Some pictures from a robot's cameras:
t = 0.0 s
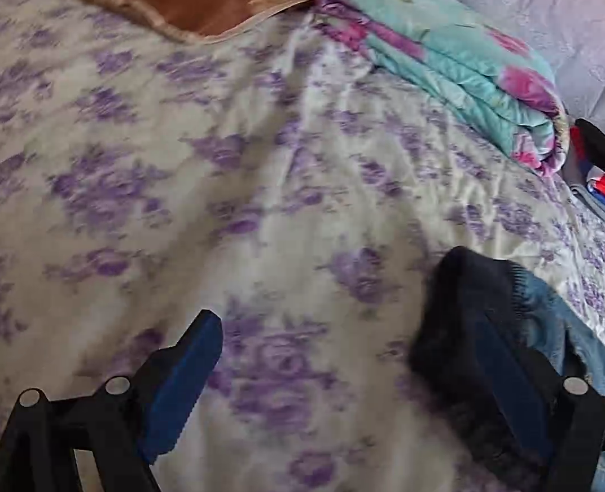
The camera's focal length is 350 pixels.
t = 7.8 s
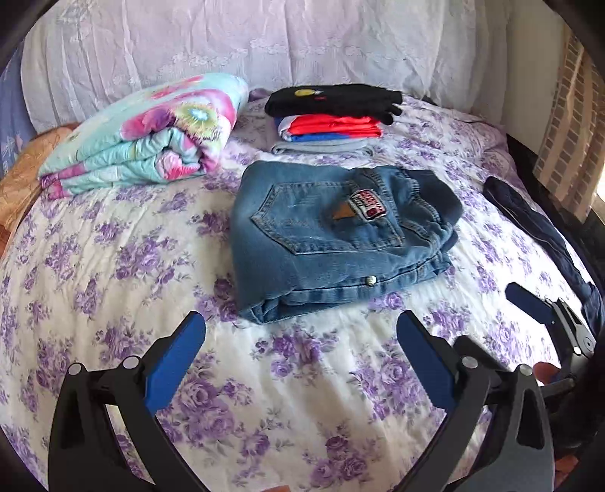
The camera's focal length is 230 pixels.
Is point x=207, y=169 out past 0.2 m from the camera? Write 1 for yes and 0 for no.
1
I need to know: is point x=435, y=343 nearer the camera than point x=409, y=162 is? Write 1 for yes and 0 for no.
1
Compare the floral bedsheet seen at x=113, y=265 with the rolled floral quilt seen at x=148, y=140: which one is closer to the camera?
For the floral bedsheet seen at x=113, y=265 versus the rolled floral quilt seen at x=148, y=140, closer to the camera is the floral bedsheet.
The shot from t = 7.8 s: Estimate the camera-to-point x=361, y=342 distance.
The camera sees point x=361, y=342 at a depth of 0.181 m.
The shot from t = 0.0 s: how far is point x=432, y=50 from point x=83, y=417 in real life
As the crow flies, point x=83, y=417 to point x=432, y=50 is 0.497 m.
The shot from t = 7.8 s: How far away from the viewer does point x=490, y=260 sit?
The camera sees point x=490, y=260 at a depth of 0.263 m.
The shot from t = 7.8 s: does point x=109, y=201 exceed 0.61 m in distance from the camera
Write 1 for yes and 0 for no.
0
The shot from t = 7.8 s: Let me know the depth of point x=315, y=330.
Measured from the camera, point x=315, y=330 is 0.185 m away.
